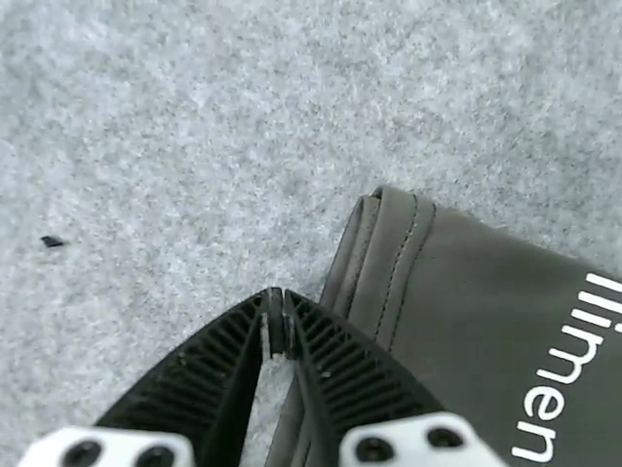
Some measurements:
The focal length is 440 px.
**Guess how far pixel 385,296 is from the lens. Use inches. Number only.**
5.5

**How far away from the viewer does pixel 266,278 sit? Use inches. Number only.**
5.7

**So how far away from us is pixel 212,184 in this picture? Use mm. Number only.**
142

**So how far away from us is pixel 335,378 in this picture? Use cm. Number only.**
9.1

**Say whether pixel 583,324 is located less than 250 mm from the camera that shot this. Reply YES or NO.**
YES

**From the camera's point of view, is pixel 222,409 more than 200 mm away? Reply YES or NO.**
NO

